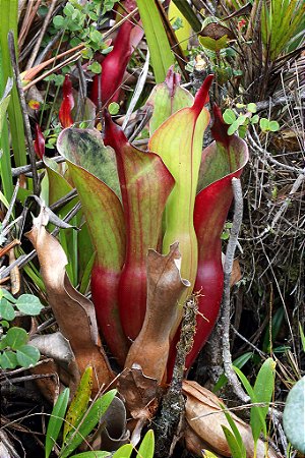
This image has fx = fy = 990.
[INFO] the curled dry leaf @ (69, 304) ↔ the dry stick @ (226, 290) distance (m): 0.140
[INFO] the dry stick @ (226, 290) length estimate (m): 0.173
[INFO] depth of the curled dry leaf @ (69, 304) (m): 0.755
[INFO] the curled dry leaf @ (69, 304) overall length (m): 0.138
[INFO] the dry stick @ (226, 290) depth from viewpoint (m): 0.819
